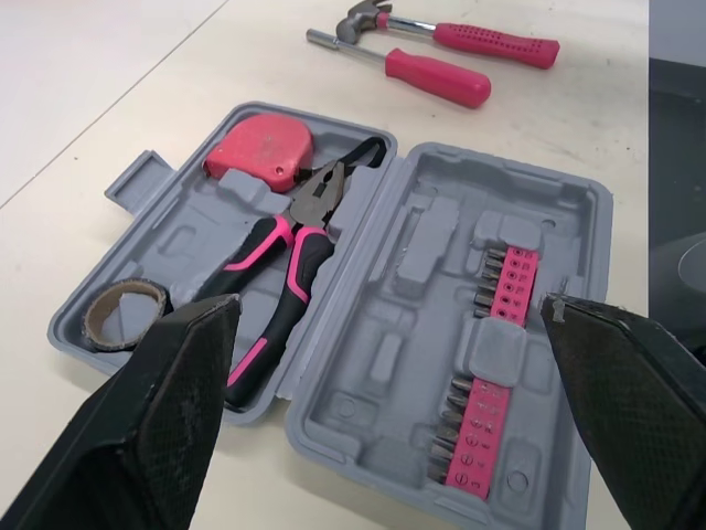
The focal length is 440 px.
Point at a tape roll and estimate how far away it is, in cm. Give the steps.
Pixel: (124, 309)
Opposite edges: (90, 345), (153, 282)
Span in the image = sqrt((153 - 90)^2 + (345 - 282)^2) = 89 px
Actual span ≈ 4.2 cm
Depth = focal length * actual span / span in the image = 440 * 4.2 / 89 = 20.8 cm
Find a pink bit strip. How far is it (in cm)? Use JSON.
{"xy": [282, 231], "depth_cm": 24.0}
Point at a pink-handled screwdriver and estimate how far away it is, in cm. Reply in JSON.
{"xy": [455, 83], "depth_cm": 32.1}
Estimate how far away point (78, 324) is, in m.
0.218
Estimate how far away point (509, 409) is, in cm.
19.3
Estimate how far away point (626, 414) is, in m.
0.071
